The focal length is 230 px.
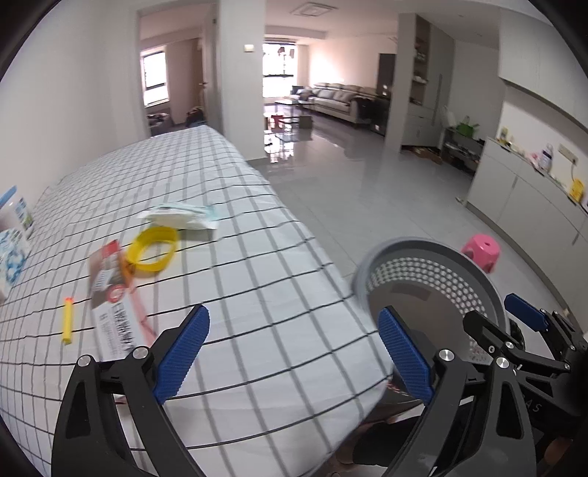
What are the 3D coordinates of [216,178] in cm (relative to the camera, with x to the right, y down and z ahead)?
(-15.7, -13.6, 42.0)

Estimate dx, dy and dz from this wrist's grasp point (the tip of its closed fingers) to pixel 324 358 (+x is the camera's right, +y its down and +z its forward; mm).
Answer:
(26, 62, 45)

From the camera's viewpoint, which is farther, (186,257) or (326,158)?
(326,158)

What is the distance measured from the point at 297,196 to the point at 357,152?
153.8 cm

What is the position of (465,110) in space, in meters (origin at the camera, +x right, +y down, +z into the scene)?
(2.735, -2.169, 2.329)

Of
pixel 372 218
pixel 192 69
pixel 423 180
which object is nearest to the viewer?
pixel 372 218

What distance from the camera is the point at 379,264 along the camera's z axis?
331mm

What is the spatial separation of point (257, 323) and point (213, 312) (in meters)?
0.046

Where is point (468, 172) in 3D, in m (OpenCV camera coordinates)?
(2.788, -1.181, 2.685)

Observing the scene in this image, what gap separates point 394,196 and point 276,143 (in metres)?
1.872

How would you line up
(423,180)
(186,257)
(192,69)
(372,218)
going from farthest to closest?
(192,69)
(423,180)
(372,218)
(186,257)

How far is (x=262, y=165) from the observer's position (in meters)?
2.328

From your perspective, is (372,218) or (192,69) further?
(192,69)

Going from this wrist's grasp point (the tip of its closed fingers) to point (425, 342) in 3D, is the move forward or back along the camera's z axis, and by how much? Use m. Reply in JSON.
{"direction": "back", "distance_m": 0.056}

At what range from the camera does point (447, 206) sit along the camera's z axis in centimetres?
186.2

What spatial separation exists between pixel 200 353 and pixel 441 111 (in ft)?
14.009

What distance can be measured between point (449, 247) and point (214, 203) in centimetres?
40.8

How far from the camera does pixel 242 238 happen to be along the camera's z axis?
0.950 feet

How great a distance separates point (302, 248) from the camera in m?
0.277

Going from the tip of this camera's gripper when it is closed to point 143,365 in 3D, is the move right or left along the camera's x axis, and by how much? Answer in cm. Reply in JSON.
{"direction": "left", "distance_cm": 5.2}

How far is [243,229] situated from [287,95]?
6717mm

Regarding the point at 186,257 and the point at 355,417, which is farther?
the point at 186,257

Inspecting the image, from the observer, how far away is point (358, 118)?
372.2 centimetres

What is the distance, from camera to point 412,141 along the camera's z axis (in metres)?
2.945

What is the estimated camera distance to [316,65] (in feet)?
16.111

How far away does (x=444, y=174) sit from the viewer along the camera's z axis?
2.514 metres

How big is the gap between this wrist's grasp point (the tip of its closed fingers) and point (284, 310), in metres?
0.087
